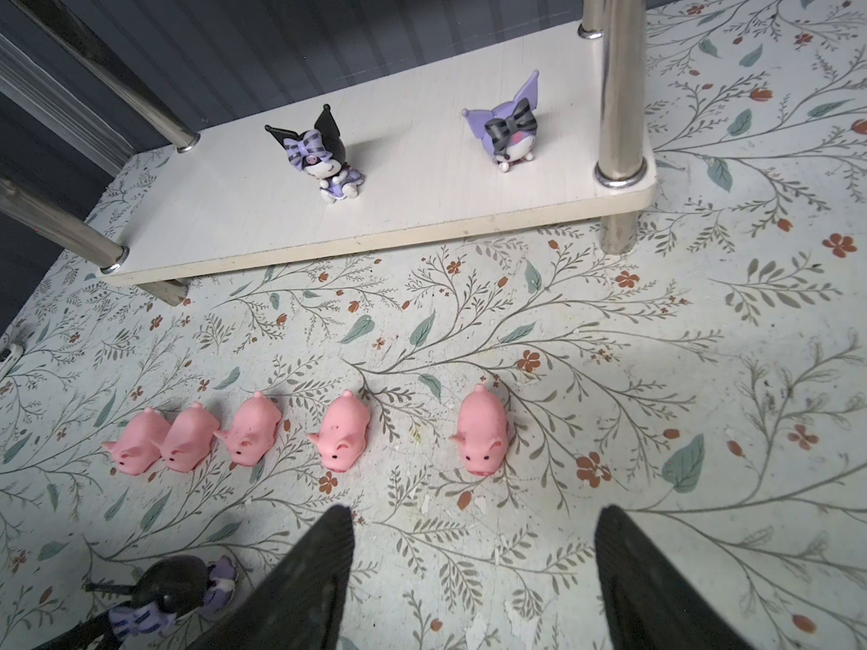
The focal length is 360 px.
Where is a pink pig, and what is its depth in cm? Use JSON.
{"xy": [340, 441], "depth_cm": 24.1}
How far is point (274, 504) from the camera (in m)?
0.26
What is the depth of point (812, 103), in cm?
28.6
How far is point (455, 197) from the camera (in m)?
0.26
